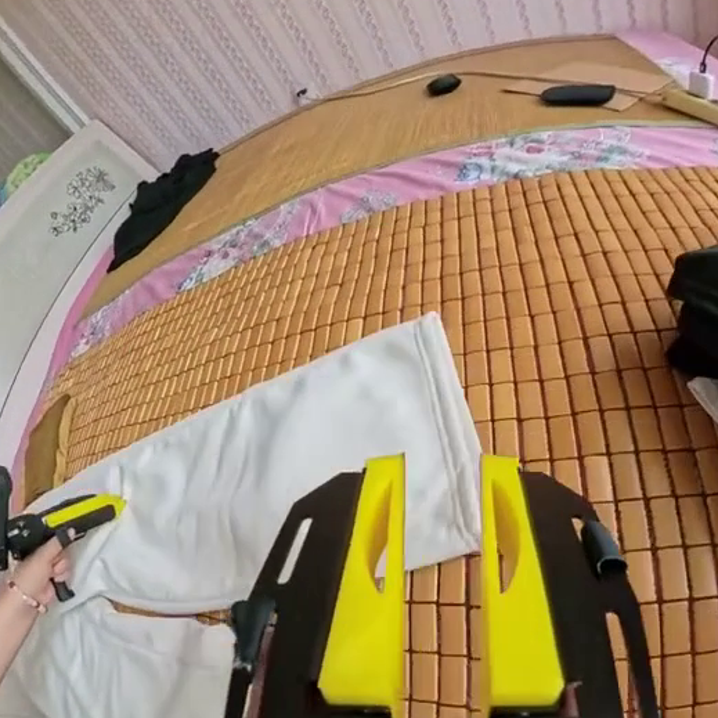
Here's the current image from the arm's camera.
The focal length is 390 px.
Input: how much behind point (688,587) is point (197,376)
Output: 41.9 centimetres
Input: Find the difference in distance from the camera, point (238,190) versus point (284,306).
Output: 49.6 centimetres
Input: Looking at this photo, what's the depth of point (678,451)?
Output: 22.1 centimetres
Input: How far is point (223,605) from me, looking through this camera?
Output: 32.1 centimetres
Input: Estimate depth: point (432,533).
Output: 27.0 centimetres
